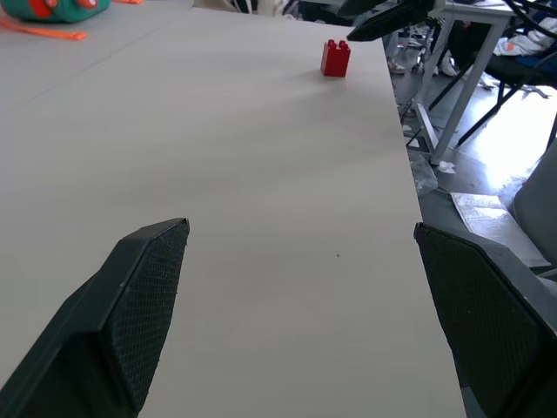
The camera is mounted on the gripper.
(1) What's the distance from my viewpoint to the red cube seen at column 335, row 57? No need to be exact.
Solution: 0.44 m from the camera.
(2) What's the distance from my viewpoint to the surface at column 487, row 333? No need to be exact.
Solution: 0.07 m from the camera.
(3) What's the distance from my viewpoint to the surface at column 378, row 64? No need to be exact.
Solution: 0.50 m from the camera.
(4) What's the distance from my viewpoint to the surface at column 450, row 218? No need to be exact.
Solution: 1.24 m from the camera.
(5) What's the distance from my viewpoint to the surface at column 159, row 323? No need to be exact.
Solution: 0.08 m from the camera.
(6) What's the distance from my viewpoint to the surface at column 111, row 60? No need to be exact.
Solution: 0.45 m from the camera.
(7) Determine whether the surface at column 480, row 216 or the surface at column 170, row 314 is closer to the camera.
Solution: That's the surface at column 170, row 314.
